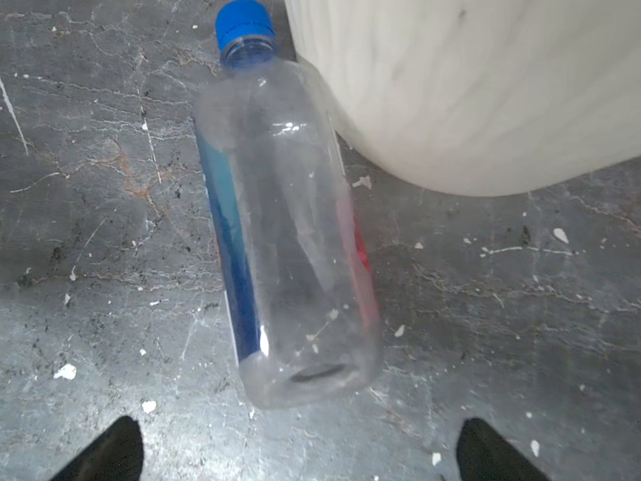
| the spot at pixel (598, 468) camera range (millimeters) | 191 |
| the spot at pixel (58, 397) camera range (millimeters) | 196 |
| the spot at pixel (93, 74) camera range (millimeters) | 218 |
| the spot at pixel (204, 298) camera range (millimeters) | 202 |
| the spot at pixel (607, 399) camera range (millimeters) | 195 |
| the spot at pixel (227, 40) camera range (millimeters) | 172 |
